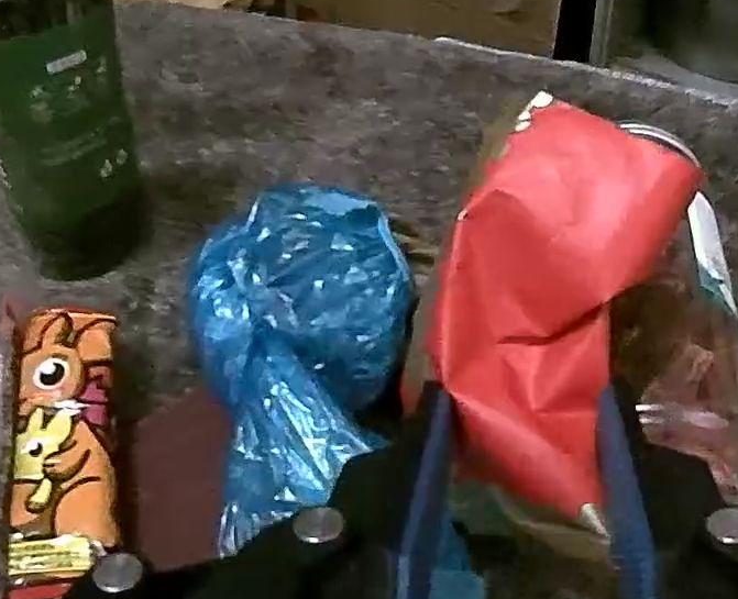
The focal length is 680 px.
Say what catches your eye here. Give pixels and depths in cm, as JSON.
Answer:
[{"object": "crumpled red paper", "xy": [553, 270], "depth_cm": 12.3}, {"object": "orange snack packet", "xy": [64, 446], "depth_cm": 16.2}, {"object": "blue plastic bag", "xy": [289, 336], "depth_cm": 15.5}]

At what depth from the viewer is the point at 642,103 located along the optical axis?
31.4cm

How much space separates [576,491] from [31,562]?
0.125 m

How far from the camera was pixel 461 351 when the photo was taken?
124 millimetres

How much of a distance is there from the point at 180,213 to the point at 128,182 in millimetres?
33

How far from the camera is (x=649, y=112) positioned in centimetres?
30.9

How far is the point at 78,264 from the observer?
0.244 metres

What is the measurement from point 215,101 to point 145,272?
127 mm

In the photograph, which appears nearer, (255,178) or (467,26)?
(255,178)

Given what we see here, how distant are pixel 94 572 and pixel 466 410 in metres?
0.070

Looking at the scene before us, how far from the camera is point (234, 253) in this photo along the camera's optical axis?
0.164 m

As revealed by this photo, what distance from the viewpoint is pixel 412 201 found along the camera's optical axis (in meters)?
0.272

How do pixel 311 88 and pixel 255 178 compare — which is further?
pixel 311 88

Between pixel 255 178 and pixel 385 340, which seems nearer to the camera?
pixel 385 340

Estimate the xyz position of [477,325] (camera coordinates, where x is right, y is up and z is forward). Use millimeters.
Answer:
(20, -5, 125)

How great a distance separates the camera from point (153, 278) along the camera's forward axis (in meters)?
0.246

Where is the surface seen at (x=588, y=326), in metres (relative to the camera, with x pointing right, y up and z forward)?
(0.040, -0.005, 0.121)

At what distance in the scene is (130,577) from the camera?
0.075 meters
